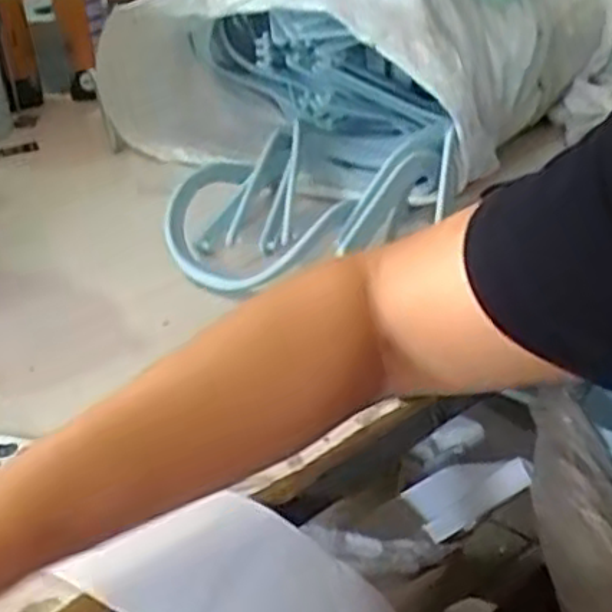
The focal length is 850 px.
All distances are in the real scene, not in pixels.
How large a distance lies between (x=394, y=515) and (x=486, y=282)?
66.2cm

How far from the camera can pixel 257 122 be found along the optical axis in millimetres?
1009

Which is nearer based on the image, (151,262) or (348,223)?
(348,223)

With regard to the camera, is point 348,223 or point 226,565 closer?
point 226,565

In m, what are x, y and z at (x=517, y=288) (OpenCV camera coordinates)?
(0.081, -0.007, 0.331)

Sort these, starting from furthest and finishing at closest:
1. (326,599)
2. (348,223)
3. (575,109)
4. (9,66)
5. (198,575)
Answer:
(9,66), (575,109), (348,223), (326,599), (198,575)

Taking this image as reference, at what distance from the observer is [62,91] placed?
119.3 cm

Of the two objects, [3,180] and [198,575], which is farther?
[3,180]

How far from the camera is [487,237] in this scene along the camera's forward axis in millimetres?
340

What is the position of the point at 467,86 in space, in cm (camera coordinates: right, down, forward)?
(14.4, -19.5, 76.1)

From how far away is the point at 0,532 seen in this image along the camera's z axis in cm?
29.7

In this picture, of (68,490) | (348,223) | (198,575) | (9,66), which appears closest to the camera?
(68,490)

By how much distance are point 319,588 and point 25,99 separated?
816mm

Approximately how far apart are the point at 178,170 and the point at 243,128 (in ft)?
0.300

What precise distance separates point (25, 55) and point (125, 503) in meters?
0.879

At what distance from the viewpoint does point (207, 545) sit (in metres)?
0.500

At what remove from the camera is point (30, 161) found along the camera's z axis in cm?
99.2

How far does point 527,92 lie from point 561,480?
14.91 inches

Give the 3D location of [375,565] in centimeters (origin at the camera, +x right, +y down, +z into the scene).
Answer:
(6.8, 25.6, 84.2)

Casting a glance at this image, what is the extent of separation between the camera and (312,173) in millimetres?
871

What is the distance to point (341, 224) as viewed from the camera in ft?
2.382

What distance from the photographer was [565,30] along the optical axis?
0.871 metres

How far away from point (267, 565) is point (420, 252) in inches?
9.45
